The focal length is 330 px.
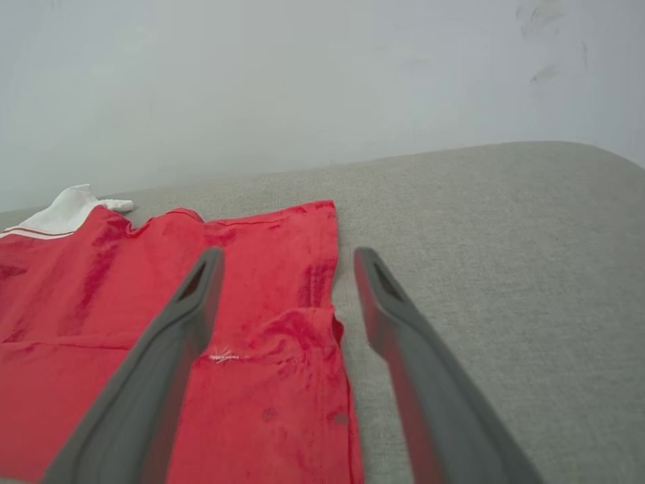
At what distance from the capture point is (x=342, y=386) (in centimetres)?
17.0

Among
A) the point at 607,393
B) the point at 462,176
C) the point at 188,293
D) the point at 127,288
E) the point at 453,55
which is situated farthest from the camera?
the point at 453,55

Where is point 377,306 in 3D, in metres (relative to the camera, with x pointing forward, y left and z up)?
(0.084, -0.014, -0.016)

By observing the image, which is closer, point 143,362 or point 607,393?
point 143,362

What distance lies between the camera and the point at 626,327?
0.204m

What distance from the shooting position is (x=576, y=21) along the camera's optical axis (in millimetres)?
491

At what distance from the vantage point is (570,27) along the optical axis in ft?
1.630

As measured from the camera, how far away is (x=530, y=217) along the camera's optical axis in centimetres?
28.8

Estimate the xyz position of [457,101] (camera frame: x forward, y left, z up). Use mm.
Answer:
(559, -221, 231)

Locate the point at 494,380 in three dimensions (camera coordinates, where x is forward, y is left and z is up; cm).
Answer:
(18.5, -9.1, -7.4)

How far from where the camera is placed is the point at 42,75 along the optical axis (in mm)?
499

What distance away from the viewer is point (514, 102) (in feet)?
1.847

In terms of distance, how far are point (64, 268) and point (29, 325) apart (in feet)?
0.198

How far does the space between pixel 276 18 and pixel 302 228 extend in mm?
374

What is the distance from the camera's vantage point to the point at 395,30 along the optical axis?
19.37 inches

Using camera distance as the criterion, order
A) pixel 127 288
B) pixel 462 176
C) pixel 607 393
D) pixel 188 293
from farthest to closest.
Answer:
pixel 462 176 > pixel 127 288 > pixel 607 393 > pixel 188 293

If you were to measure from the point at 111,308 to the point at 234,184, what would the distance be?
0.713ft

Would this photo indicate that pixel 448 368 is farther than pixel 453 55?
No

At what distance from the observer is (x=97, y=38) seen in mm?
470

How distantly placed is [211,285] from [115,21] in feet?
1.927

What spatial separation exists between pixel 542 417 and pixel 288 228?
0.693 ft

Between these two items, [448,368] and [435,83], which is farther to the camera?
[435,83]

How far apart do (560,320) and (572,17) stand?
1.682 ft
